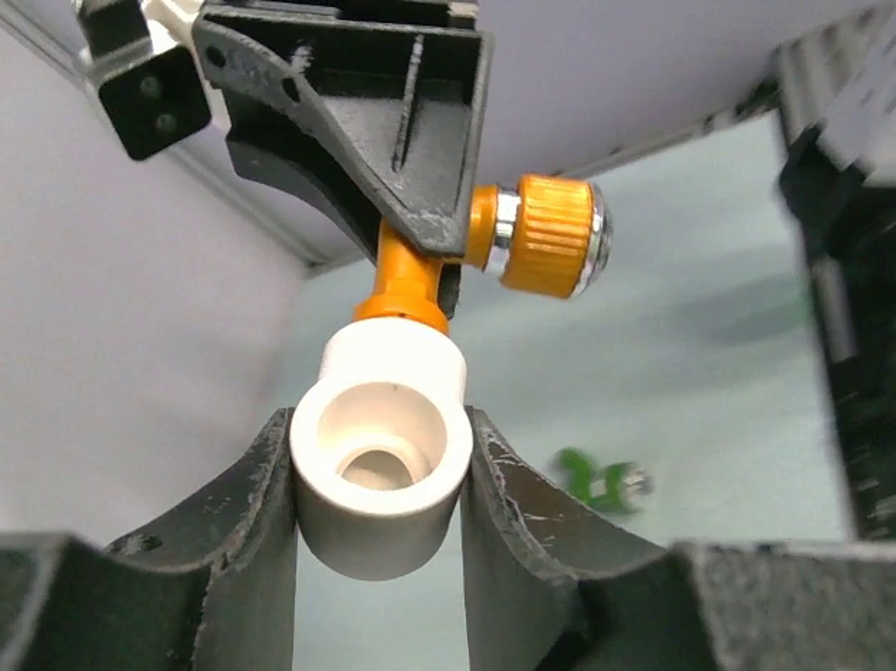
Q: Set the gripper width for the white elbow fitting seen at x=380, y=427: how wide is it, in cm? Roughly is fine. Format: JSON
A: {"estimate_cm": 3}
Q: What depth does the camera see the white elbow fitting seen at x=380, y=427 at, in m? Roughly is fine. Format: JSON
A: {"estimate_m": 0.13}
